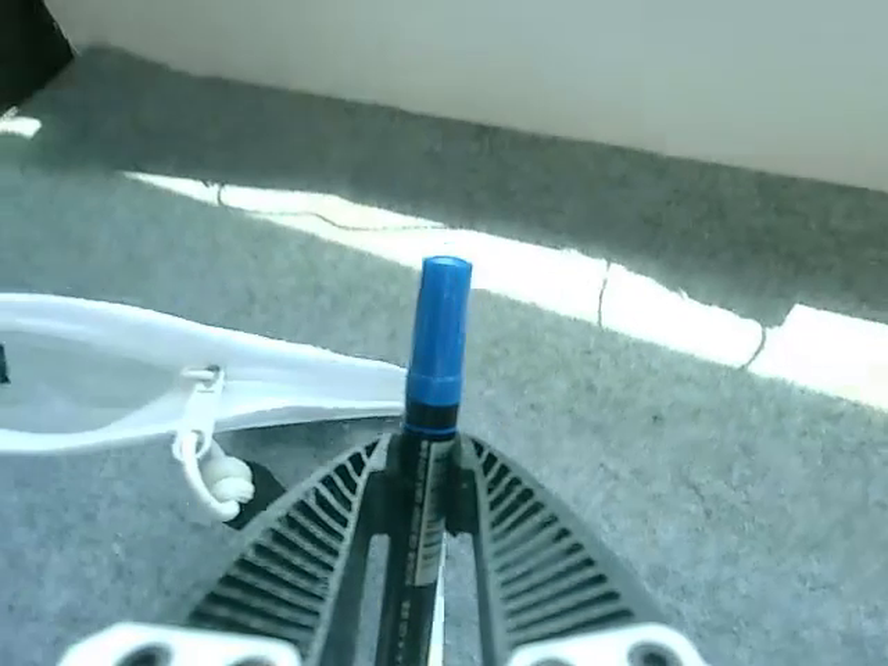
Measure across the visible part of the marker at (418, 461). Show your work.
Actual size ≈ 1.2 cm
Edges: (389, 458), (447, 464)
Size in pixels = √((447 − 389)² + (464 − 458)²) = 58 px
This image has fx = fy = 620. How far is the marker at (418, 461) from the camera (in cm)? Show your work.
Distance = focal length × actual size ÷ size in pixels = 620 × 1.2 ÷ 58 = 12.8 cm
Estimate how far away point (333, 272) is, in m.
0.43
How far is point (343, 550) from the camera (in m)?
0.09
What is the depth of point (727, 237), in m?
0.40
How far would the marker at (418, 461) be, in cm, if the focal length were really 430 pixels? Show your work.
Distance = focal length × actual size ÷ size in pixels = 430 × 1.2 ÷ 58 = 8.9 cm
